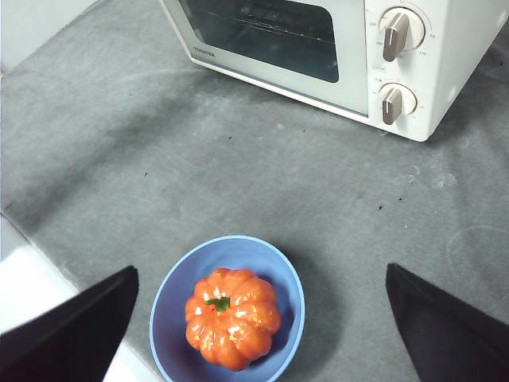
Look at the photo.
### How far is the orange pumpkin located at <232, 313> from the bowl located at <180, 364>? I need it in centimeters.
7 cm

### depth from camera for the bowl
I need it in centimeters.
31 cm

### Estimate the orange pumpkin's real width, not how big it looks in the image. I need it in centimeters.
8 cm

